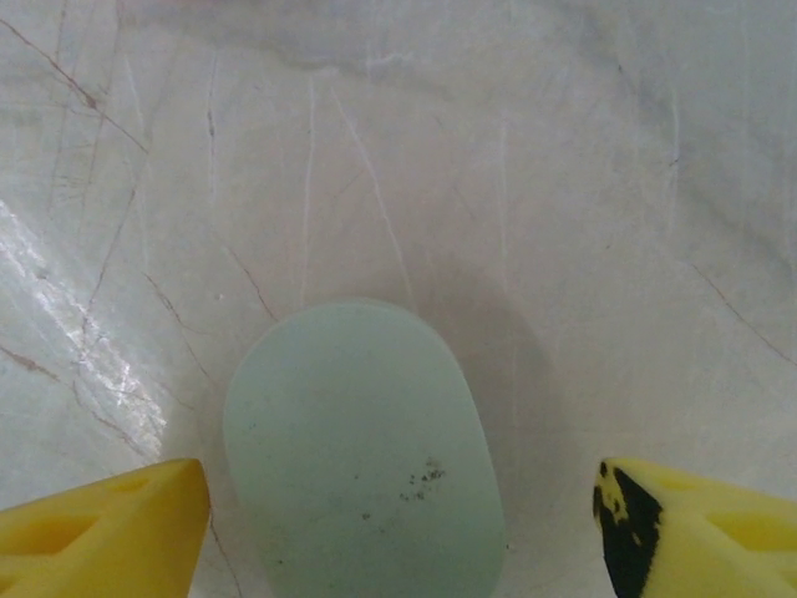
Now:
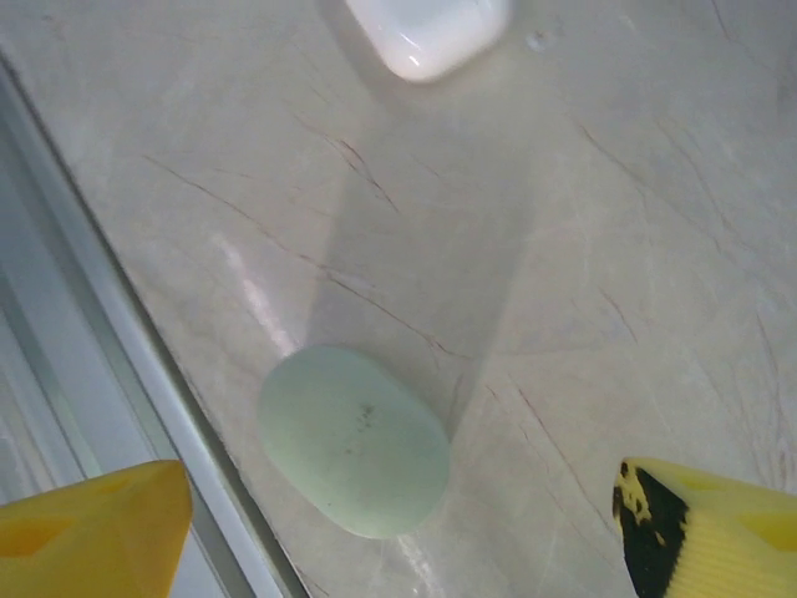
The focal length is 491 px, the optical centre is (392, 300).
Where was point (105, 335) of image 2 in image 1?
out of view
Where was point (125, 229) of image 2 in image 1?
out of view
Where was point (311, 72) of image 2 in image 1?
out of view
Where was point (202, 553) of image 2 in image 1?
out of view
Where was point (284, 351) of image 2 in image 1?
out of view
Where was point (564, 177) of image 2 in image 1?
out of view
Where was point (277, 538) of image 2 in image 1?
out of view
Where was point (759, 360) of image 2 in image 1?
out of view
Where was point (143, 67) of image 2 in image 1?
out of view
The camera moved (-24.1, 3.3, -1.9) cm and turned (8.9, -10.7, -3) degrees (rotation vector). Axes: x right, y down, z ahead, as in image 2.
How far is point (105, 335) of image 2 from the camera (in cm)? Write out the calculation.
Same point in image 1: out of view, so can't triangulate
Depth by eye ≈ 17.8 cm
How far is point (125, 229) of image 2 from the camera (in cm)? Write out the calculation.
Same point in image 1: out of view, so can't triangulate
Depth by eye ≈ 18.0 cm
